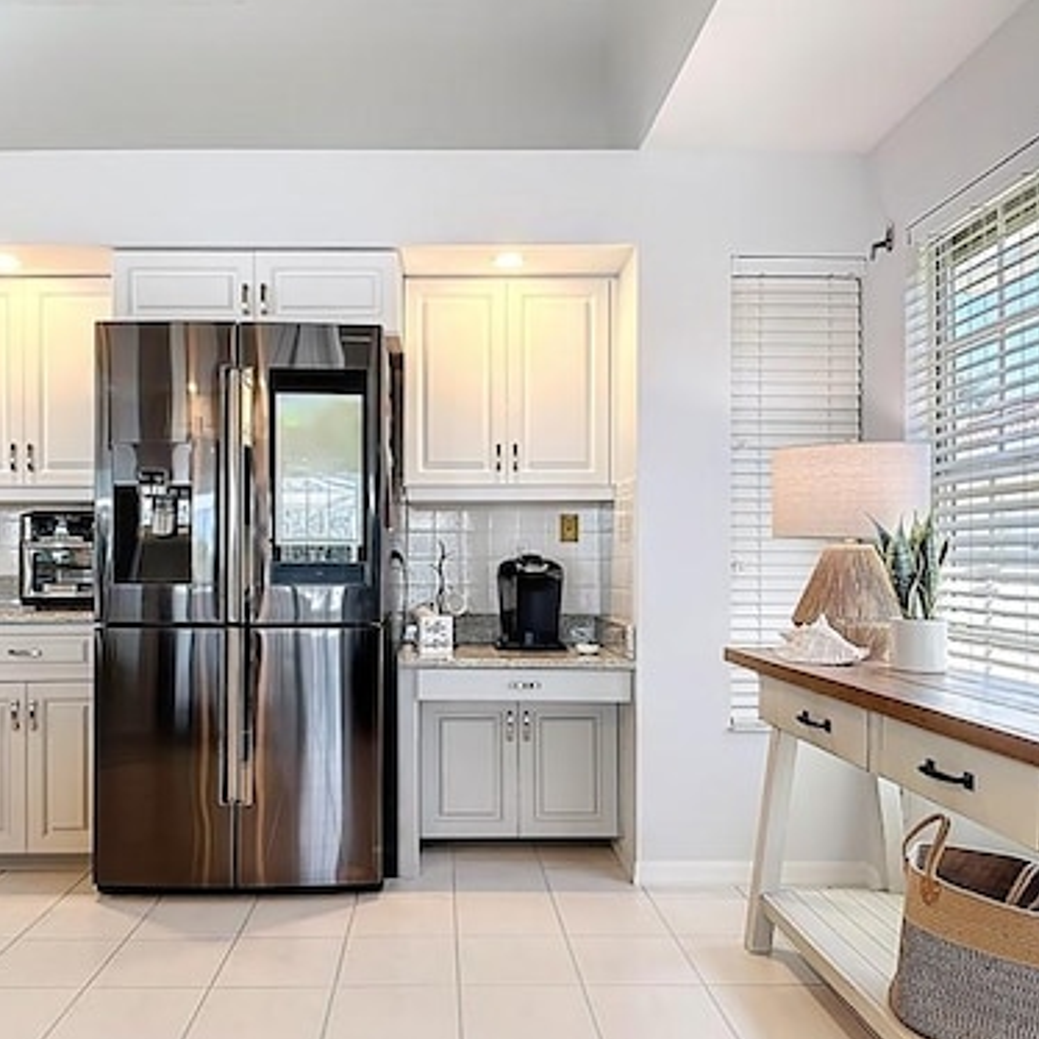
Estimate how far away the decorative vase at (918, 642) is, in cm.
244.2
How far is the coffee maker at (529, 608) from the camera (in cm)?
379.7
